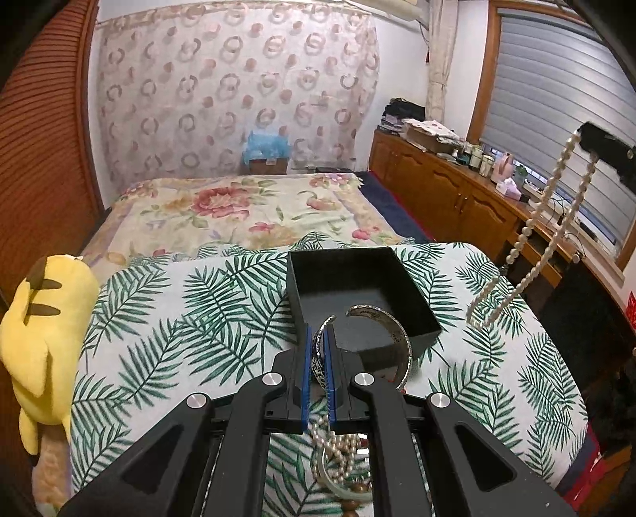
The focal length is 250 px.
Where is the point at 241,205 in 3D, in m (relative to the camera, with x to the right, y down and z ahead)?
(-0.333, -0.287, 1.012)

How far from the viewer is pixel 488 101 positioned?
46.86 inches

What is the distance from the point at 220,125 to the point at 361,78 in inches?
48.06

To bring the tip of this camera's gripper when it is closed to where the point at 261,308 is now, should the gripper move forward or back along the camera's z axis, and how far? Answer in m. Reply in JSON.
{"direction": "forward", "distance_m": 0.142}

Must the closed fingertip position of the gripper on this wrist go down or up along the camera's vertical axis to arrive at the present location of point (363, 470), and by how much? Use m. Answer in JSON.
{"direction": "down", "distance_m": 0.134}

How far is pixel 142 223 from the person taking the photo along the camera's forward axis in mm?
782

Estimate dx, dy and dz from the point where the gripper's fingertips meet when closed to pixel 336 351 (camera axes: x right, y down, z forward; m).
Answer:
(0.008, -0.001, -0.033)

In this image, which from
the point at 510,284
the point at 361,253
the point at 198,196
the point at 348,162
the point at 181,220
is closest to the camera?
the point at 361,253

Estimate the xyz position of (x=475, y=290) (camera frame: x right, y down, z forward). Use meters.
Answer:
(0.260, 0.033, 0.342)

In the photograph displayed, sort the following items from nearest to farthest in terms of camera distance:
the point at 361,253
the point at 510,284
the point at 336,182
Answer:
the point at 361,253
the point at 510,284
the point at 336,182

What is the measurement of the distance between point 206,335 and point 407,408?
221 millimetres

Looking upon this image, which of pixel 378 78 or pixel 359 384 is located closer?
pixel 359 384

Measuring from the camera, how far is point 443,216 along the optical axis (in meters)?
1.465

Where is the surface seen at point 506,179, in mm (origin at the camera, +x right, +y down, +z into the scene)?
(1104, -534, 1041)

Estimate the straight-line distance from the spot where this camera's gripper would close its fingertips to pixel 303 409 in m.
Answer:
0.061

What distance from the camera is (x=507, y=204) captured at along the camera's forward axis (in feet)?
3.231

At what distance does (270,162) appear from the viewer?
5.543 ft

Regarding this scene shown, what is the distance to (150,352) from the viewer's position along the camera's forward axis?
0.203 meters

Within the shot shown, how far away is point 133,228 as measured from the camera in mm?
742

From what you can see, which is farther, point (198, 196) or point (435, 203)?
point (435, 203)

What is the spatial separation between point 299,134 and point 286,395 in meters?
2.096

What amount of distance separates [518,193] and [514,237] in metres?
0.326

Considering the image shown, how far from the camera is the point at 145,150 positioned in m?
1.405

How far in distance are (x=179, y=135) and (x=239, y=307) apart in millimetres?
1886

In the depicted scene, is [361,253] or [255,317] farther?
[361,253]

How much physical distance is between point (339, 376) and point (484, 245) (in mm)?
1475

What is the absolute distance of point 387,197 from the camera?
124.5 cm
